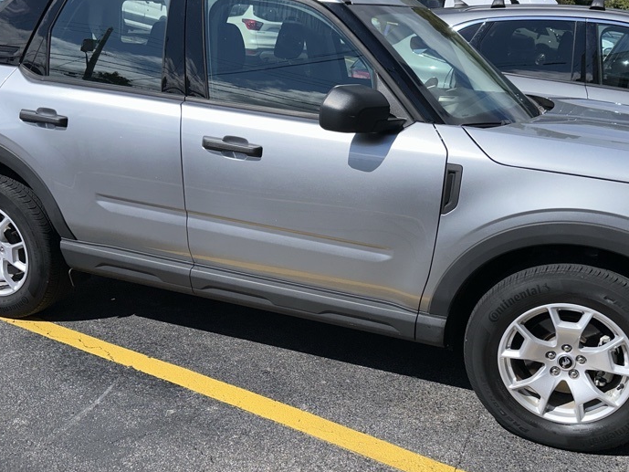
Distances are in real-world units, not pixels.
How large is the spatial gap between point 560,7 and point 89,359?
4436 mm

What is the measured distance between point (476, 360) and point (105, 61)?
2.21m

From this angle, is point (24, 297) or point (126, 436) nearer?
point (126, 436)

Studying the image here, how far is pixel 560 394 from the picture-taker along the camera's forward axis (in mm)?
3069

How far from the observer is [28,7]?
3.83 m

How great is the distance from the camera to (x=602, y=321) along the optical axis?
282 centimetres

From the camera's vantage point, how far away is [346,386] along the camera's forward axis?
3521 millimetres

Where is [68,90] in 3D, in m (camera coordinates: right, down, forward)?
(-1.17, -0.69, 3.68)

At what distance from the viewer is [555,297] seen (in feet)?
9.34

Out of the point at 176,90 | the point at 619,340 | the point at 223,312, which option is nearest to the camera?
the point at 619,340

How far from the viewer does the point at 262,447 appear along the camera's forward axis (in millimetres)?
3038

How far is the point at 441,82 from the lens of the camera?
10.9ft

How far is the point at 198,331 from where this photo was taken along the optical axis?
4081 mm

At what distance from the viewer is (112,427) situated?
10.4ft

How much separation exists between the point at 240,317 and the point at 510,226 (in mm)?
1902

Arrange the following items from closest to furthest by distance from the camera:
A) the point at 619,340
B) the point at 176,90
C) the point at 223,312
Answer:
the point at 619,340, the point at 176,90, the point at 223,312

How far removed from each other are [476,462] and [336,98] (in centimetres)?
155

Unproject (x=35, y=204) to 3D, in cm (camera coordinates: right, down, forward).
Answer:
(-140, -16, 387)

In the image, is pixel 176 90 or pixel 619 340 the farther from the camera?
pixel 176 90

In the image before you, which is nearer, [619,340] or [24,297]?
[619,340]

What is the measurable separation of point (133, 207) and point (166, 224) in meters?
0.19

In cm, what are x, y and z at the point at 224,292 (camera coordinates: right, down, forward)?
(-42, 27, 356)

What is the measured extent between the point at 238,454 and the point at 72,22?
222 centimetres
